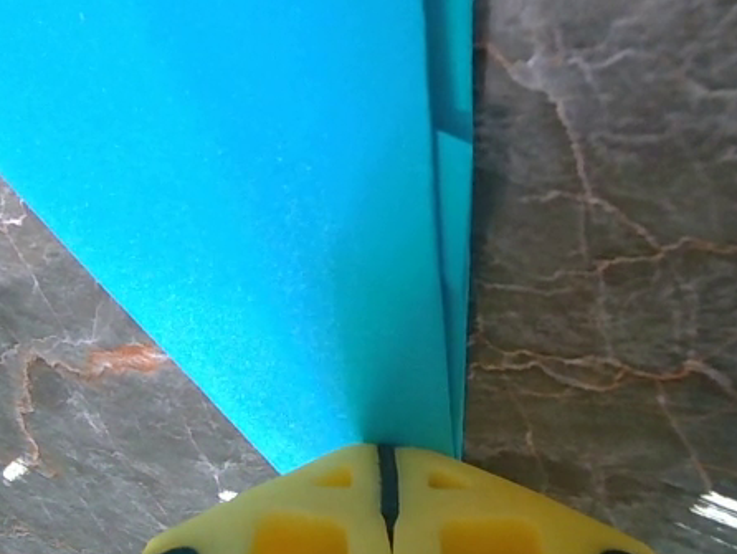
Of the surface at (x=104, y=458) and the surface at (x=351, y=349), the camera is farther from the surface at (x=104, y=458).
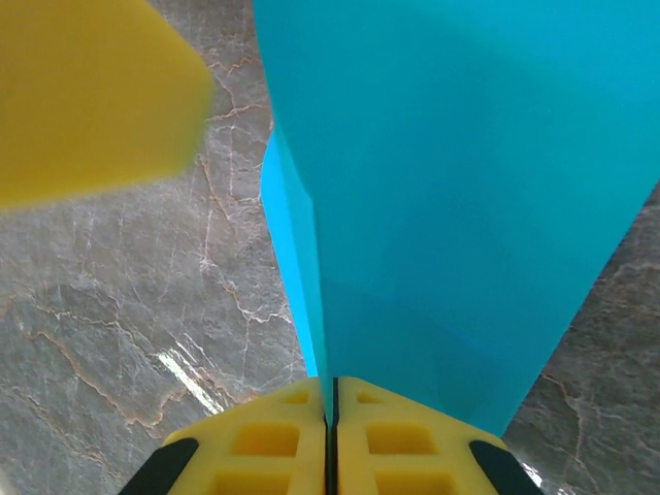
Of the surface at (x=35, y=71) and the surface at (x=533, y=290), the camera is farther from the surface at (x=533, y=290).
